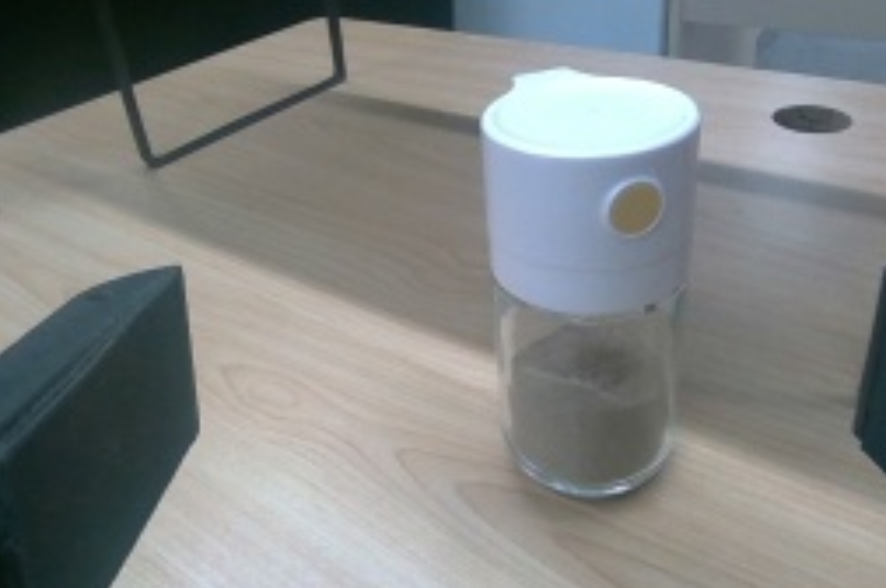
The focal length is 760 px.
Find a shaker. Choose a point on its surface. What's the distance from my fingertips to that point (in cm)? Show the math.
Where the fingertips would meet: pixel (517, 307), depth ≈ 11.2 cm
Shaker: pixel (590, 288), depth ≈ 22.3 cm
Forward = object depth − fingertip depth = 22.3 − 11.2 = 11.1 cm
Right of the fingertips ≈ 3.0 cm
Down from the fingertips ≈ 0.3 cm
Straight-line distance = √(forward² + right² + down²) = √(11.1² + 3.0² + 0.3²) = 11.5 cm
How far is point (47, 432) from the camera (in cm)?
6.5
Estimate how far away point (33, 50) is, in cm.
105.9
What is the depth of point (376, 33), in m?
0.84
